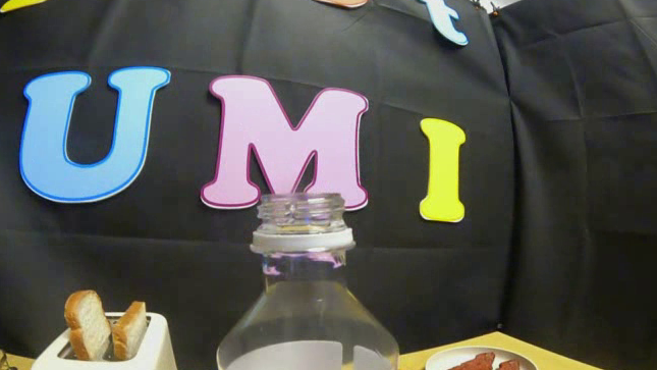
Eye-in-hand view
Depth reading at the spot at pixel (425, 345)? 74.8 centimeters.
Depth reading at the spot at pixel (84, 330)? 21.9 centimeters.
Depth reading at the spot at pixel (498, 363)? 46.5 centimeters.
Depth reading at the spot at pixel (508, 115)? 105.0 centimeters.
Depth reading at the spot at pixel (368, 42)? 78.9 centimeters.
